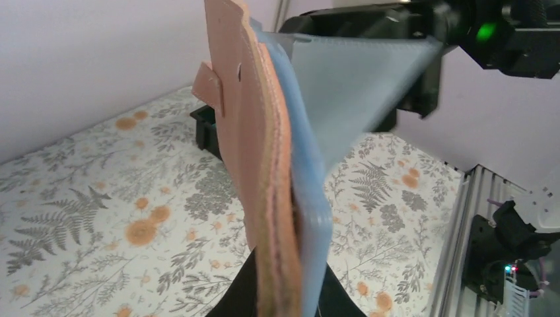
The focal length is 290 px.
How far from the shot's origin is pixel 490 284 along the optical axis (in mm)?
519

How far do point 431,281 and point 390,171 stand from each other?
265 millimetres

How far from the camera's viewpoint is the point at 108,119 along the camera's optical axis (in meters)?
0.605

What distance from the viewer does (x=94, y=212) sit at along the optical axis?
45.9 cm

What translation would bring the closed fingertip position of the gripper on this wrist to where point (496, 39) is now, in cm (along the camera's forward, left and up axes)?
(10.7, -15.2, 11.9)

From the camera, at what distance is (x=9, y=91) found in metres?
0.434

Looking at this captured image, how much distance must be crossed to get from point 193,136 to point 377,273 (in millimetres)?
458

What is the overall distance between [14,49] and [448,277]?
31.65 inches

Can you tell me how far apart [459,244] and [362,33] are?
0.609m

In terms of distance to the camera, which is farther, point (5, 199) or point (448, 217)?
point (448, 217)

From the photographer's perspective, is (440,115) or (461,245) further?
(440,115)

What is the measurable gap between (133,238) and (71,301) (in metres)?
0.105

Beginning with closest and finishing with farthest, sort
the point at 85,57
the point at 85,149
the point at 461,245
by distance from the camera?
the point at 85,57 < the point at 85,149 < the point at 461,245

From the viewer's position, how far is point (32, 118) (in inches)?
18.95

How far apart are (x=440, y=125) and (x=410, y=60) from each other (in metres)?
0.769

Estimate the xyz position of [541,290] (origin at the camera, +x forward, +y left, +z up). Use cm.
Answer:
(54.5, -50.0, -25.6)

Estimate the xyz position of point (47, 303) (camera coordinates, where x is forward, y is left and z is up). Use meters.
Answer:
(0.364, 0.300, -0.188)

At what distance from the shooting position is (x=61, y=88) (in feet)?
1.615

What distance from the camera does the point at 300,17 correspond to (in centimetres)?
17.7

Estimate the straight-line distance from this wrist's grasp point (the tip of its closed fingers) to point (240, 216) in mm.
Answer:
435

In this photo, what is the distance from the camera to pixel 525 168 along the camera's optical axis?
0.743 m

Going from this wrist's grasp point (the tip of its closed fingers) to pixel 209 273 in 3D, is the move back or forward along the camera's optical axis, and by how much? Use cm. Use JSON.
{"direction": "forward", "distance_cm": 34.2}

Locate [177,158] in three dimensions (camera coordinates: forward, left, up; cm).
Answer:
(57.3, 20.7, -0.2)

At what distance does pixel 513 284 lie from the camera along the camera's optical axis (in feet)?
1.793

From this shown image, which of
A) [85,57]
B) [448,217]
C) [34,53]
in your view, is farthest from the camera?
[448,217]

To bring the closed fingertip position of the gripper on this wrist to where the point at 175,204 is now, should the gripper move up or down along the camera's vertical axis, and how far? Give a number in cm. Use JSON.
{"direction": "down", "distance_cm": 4.8}
